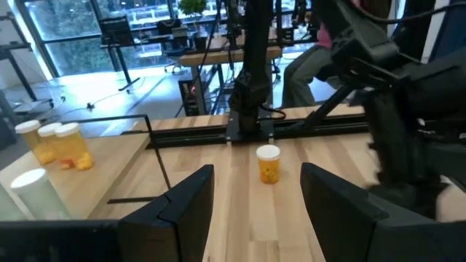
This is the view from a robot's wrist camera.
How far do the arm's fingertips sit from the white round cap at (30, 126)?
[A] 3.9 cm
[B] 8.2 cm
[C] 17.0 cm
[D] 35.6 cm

D

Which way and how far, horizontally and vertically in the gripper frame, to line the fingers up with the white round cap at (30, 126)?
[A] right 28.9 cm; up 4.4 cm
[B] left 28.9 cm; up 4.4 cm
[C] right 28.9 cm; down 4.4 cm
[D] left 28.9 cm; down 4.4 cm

D

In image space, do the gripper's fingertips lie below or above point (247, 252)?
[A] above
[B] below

A

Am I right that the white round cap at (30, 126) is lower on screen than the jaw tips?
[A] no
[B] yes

A

